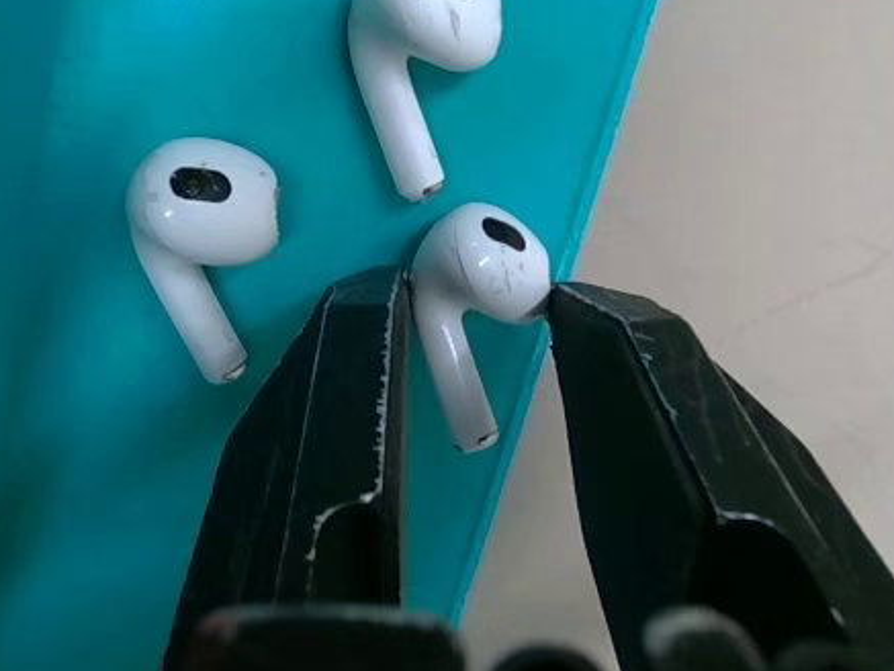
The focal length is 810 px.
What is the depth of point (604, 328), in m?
0.081
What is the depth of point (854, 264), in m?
0.127
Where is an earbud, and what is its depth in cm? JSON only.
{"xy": [203, 197], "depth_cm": 9.3}
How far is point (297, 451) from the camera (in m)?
0.064
